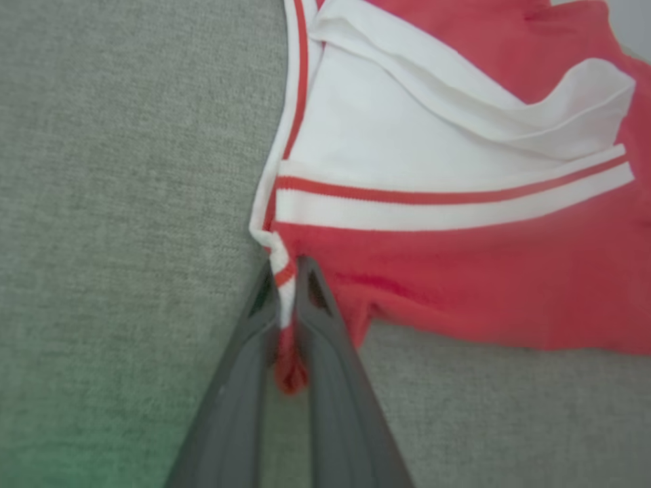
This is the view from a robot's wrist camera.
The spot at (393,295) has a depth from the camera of 107 millimetres.
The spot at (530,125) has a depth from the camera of 151 millimetres.
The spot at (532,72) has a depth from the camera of 168 millimetres.
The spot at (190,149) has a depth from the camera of 98 millimetres.
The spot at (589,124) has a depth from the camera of 161 millimetres.
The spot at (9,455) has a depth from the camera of 62 millimetres.
